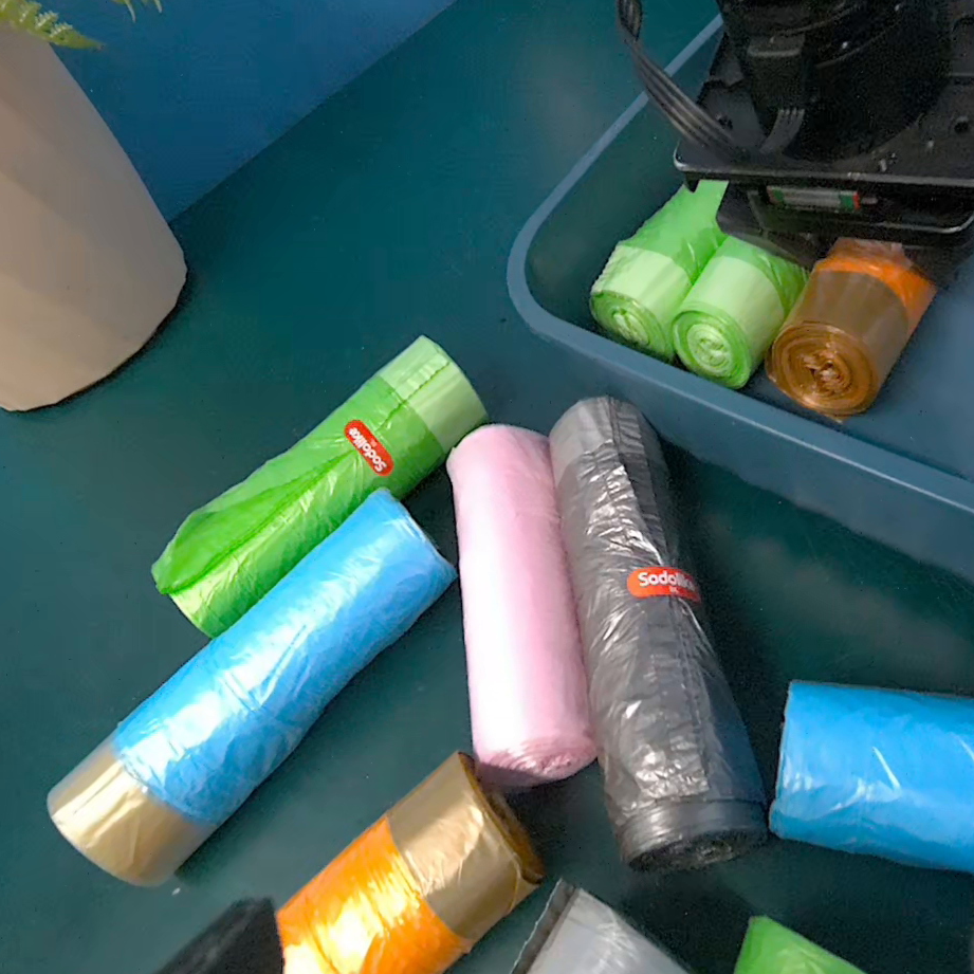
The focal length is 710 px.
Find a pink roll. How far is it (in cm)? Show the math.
Pixel: (524, 649)
Endpoints: (489, 427), (539, 783)
Size in pixels = √((539 - 489)² + (783 - 427)²) = 359 px
Real size ≈ 13.5 cm
Distance = focal length × real size / size in pixels = 710 × 13.5 / 359 = 26.7 cm
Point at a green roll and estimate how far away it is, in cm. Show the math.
Pixel: (403, 421)
Endpoints: (173, 600), (464, 375)
Size in pixels = √((464 - 173)² + (600 - 375)²) = 368 px
Real size ≈ 14.8 cm
Distance = focal length × real size / size in pixels = 710 × 14.8 / 368 = 28.6 cm
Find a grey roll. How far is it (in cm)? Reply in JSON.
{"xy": [685, 795], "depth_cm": 19.5}
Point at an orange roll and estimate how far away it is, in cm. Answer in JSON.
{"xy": [439, 870], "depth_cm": 20.7}
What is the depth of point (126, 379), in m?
0.46
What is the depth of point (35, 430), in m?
0.46
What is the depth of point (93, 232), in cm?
42.3
